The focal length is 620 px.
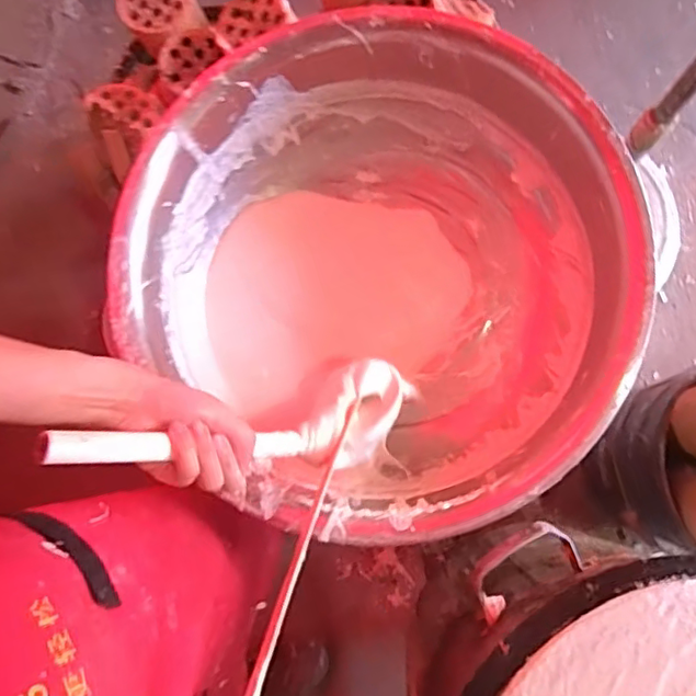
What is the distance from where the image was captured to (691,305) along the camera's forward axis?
1.26m

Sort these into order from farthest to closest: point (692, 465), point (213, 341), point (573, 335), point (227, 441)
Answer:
point (692, 465)
point (213, 341)
point (573, 335)
point (227, 441)

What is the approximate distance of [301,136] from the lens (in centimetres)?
75.9

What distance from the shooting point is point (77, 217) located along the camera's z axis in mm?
1406

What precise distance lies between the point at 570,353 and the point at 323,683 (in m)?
0.85

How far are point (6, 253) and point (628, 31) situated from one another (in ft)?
4.94

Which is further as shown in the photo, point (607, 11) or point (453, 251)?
point (607, 11)

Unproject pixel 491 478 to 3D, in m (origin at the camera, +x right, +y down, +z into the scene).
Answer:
(0.138, 0.124, 0.599)

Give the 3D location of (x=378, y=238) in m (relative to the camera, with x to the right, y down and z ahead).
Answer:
(0.039, -0.137, 0.766)

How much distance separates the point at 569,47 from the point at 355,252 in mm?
983

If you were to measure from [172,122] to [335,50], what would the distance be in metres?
0.19

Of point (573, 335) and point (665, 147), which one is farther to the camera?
point (665, 147)

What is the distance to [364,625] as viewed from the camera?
1227 mm

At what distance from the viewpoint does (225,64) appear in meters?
0.64

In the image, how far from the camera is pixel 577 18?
1.36 metres

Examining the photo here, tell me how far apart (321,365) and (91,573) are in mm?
335

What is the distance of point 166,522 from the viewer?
1.895ft

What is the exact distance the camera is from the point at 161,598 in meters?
0.50

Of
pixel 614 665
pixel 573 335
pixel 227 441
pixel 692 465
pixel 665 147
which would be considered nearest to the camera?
pixel 614 665

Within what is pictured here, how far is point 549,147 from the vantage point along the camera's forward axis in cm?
64.2

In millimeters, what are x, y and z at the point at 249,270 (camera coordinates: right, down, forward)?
(-119, -96, 768)

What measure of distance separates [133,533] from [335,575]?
2.578ft

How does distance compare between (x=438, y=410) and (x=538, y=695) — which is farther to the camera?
(x=438, y=410)
